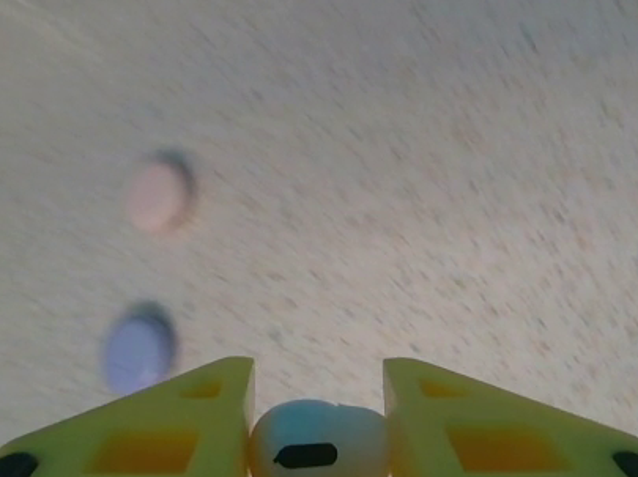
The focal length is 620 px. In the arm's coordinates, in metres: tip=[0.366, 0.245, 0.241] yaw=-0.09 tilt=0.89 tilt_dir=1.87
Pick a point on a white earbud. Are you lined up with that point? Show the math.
White earbud: at (312, 457)
Going straight down, the gripper lands at: (320, 389)
Gap right in the picture ≈ 0.004 m
Gap up in the picture ≈ -0.009 m
Picture right, in the arm's axes = (cos(yaw), sin(yaw)) = (cos(-0.09), sin(-0.09)) = (0.996, -0.090)
Picture up, in the arm's axes = (-sin(yaw), cos(yaw)) = (0.090, 0.996)
Move = gap right * picture right + gap up * picture up = 0.004 * (0.996, -0.090) + (-0.009) * (0.090, 0.996) = (0.003, -0.009) m
Target = tip + move = (0.366, 0.245) + (0.003, -0.009) = (0.369, 0.236) m
Length of the move = sqrt(0.003^2 + (-0.009)^2) = 0.009 m
Lined up (within 0.02 m)? 0.009 < 0.02, so yes
